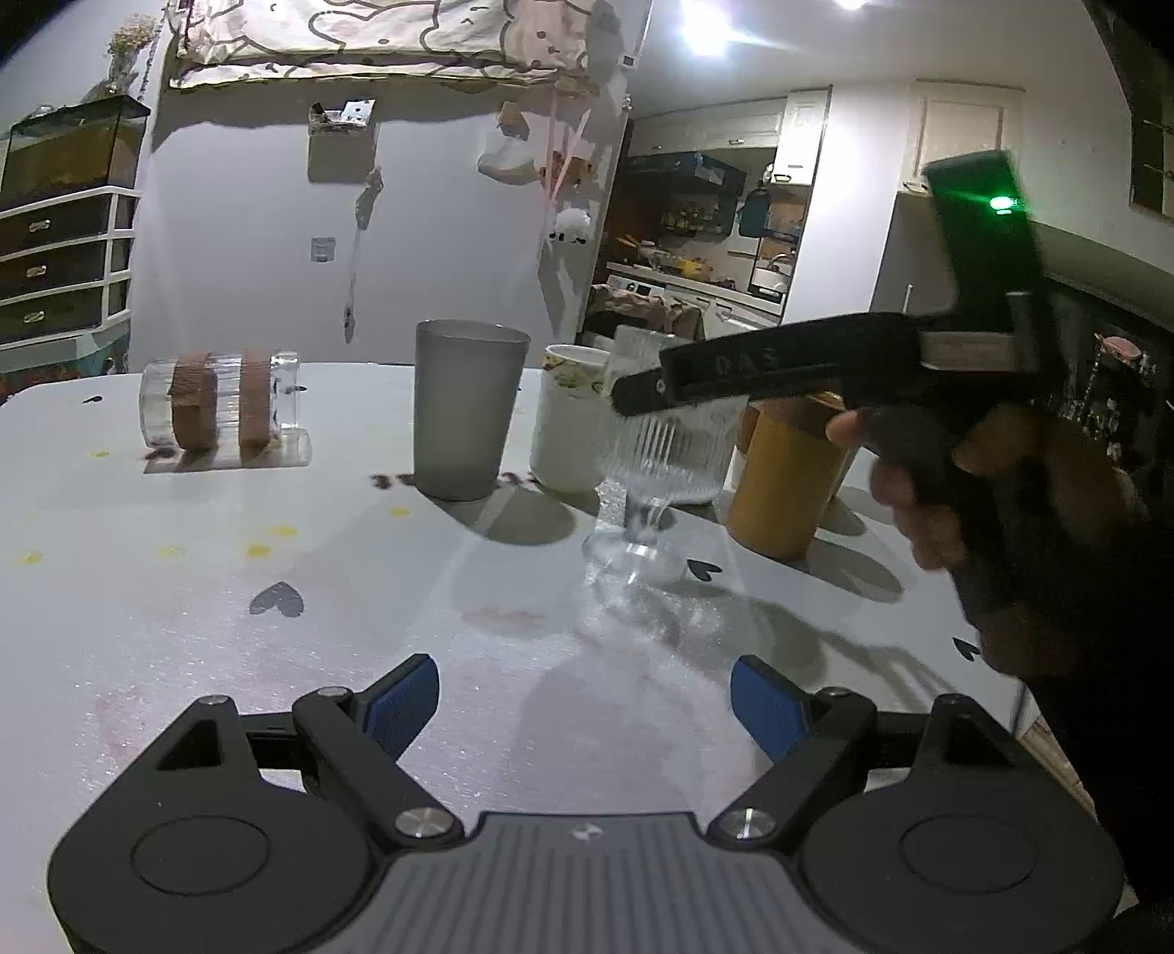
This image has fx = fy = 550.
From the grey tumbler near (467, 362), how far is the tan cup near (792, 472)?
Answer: 0.224 m
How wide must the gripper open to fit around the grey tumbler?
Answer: 0.064 m
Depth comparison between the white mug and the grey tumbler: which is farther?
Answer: The white mug
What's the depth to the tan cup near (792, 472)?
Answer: 0.352 m
